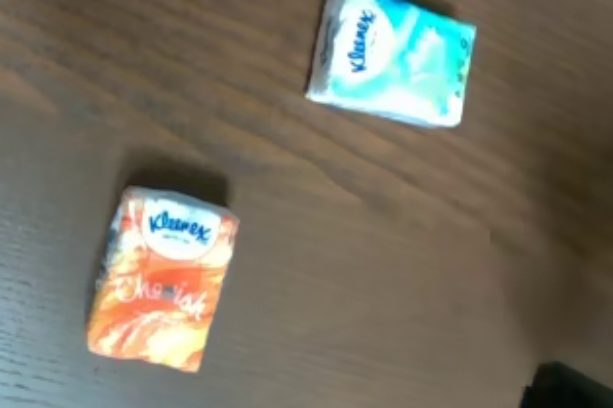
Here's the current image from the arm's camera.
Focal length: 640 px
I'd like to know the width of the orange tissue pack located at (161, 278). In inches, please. Approx. 2.2 in
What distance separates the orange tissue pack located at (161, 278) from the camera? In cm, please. Approx. 28.1 cm
